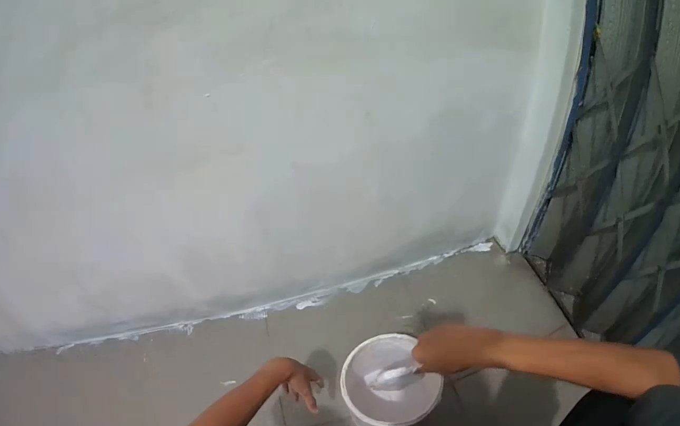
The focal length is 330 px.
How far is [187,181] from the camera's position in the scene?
57.1cm

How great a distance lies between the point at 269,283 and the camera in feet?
2.715

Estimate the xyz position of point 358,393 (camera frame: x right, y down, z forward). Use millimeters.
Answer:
(40, 411, 659)

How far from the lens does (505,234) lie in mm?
912

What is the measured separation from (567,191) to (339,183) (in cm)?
61.6

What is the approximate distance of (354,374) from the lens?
67.4 centimetres

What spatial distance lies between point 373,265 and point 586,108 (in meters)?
0.709

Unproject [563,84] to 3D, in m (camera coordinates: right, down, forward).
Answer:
(0.495, -0.296, 0.558)

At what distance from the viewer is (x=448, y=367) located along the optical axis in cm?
36.0

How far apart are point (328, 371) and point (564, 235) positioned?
75.5 centimetres

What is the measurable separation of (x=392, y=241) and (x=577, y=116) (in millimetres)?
585

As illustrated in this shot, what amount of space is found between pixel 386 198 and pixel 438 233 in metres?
0.234

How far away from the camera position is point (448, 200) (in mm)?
803

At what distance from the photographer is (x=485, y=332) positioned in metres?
0.335

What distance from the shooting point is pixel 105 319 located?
0.704m

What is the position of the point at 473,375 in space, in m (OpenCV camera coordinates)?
(0.312, 0.378, 0.645)

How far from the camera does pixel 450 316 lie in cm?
80.5
